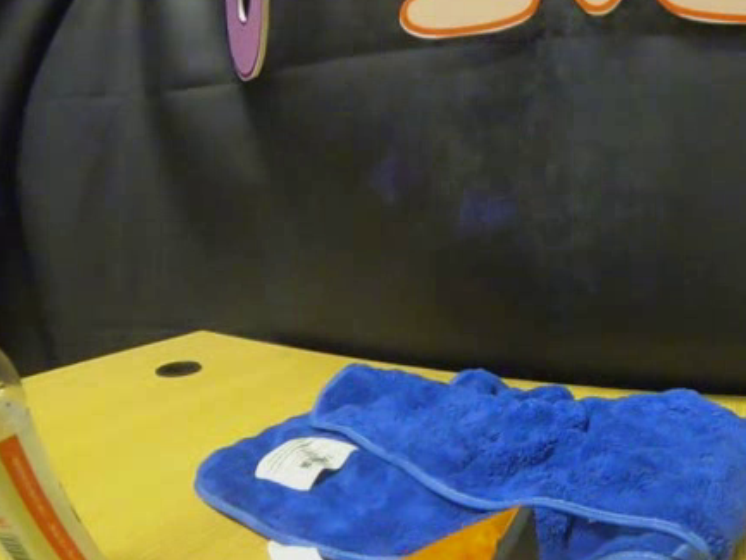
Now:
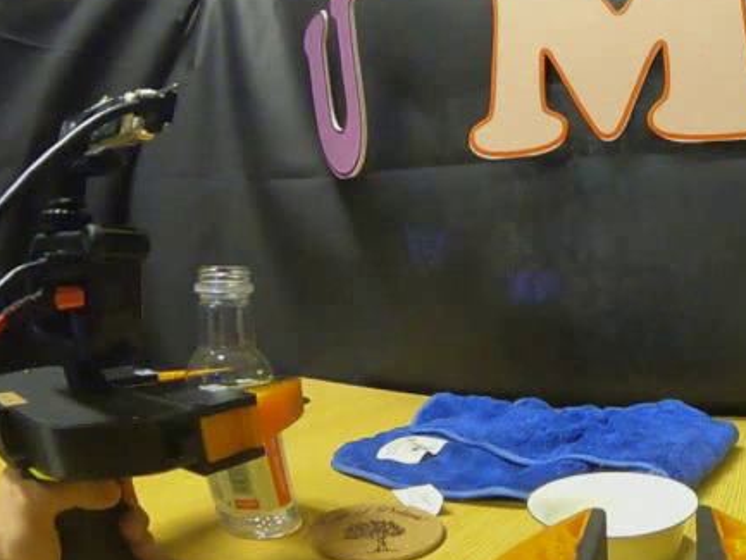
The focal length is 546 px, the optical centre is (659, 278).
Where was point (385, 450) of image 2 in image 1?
[267, 463]
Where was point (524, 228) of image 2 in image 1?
[471, 137]
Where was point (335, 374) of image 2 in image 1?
[238, 328]
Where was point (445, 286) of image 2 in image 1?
[364, 220]
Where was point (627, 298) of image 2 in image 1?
[613, 238]
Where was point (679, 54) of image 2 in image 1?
out of view
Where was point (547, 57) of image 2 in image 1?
out of view
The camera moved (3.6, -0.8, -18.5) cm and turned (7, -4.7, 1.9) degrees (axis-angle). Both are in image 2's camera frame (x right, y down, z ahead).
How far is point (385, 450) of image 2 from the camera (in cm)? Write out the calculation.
Same point in image 1: (267, 463)
Lens distortion: too large to triangulate
Estimated depth ≈ 45.7 cm
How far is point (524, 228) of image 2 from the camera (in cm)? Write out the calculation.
Same point in image 1: (471, 137)
Lens distortion: too large to triangulate
Estimated depth ≈ 65.5 cm
